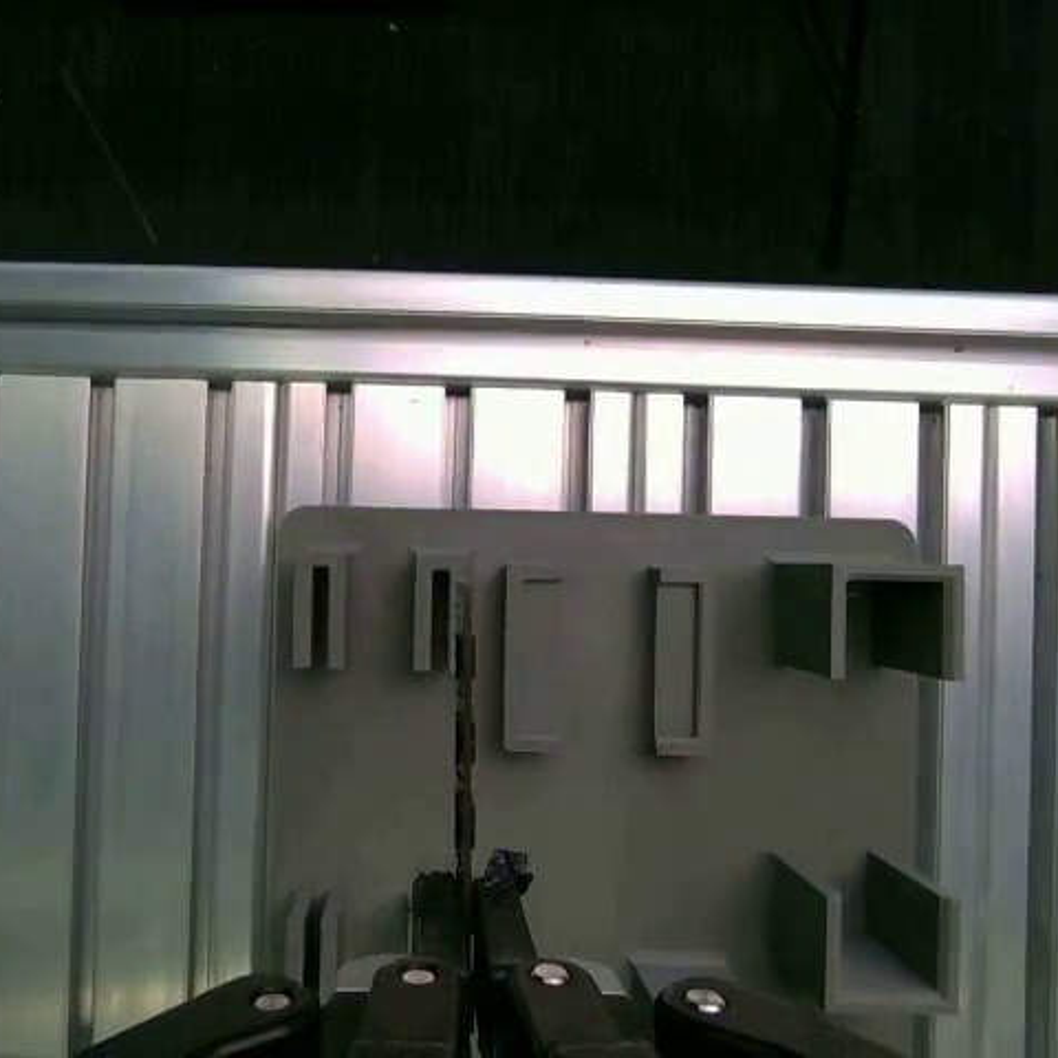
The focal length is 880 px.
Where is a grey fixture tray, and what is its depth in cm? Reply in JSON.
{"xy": [699, 792], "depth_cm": 28.1}
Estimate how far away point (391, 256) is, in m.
1.096
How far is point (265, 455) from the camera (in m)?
0.290
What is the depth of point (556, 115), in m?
1.103
